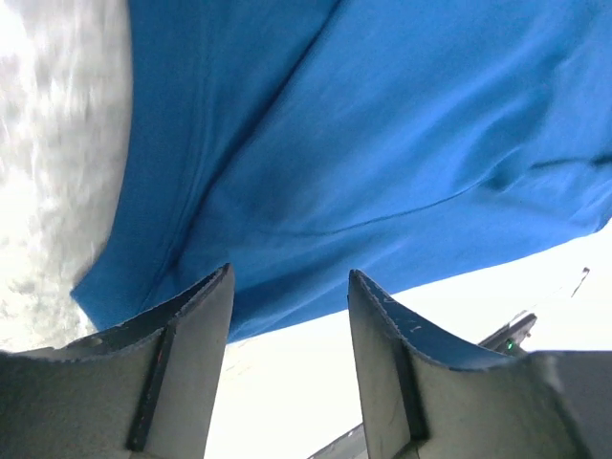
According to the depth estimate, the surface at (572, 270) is 24.3 in from the camera.
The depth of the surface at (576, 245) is 21.4 in.
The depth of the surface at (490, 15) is 7.1 in.
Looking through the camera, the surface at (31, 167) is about 4.3 in away.
